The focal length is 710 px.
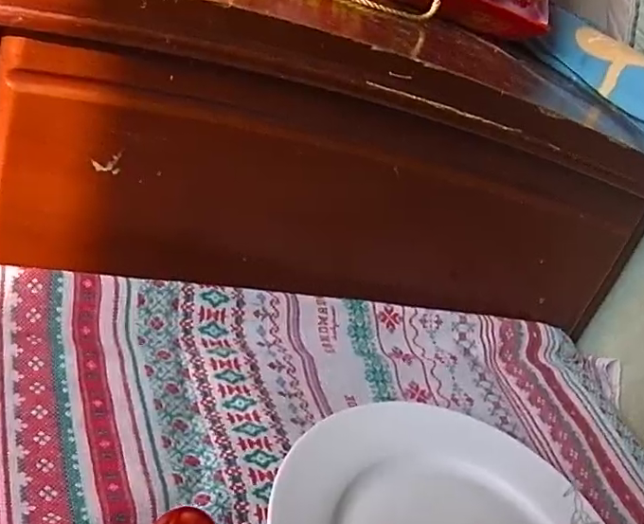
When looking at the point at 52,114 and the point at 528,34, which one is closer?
the point at 52,114

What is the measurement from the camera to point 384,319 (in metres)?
0.437

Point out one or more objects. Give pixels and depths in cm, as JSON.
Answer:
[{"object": "dark wooden cabinet", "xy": [280, 168], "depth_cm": 38.0}]

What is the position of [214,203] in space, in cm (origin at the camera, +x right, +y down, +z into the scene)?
(-5.7, -3.2, 38.1)

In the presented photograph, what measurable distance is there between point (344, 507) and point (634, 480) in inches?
9.00

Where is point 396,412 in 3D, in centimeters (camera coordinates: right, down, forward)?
(4.0, 7.7, 36.2)

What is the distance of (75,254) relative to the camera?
36.8 centimetres

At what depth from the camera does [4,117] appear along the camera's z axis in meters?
0.319

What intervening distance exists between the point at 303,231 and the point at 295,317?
0.163 feet

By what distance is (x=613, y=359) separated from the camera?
1.692ft

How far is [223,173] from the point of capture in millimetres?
373

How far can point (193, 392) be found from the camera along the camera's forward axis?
333 millimetres

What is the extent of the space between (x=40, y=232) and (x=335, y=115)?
16.9 centimetres

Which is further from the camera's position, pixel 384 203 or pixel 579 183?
pixel 579 183

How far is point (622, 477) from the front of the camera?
416mm

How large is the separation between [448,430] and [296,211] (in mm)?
146

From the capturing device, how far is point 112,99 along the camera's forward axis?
0.330 meters

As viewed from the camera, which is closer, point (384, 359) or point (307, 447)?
point (307, 447)
